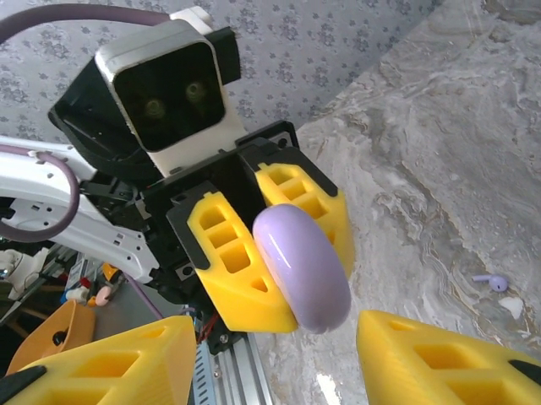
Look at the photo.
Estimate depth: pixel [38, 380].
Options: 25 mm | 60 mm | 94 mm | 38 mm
60 mm
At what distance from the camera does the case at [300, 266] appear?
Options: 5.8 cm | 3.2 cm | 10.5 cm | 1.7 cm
10.5 cm
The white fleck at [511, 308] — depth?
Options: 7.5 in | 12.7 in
12.7 in
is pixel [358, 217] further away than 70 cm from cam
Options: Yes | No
No
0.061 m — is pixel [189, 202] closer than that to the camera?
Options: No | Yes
No
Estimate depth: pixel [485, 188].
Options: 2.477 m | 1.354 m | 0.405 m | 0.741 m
0.405 m
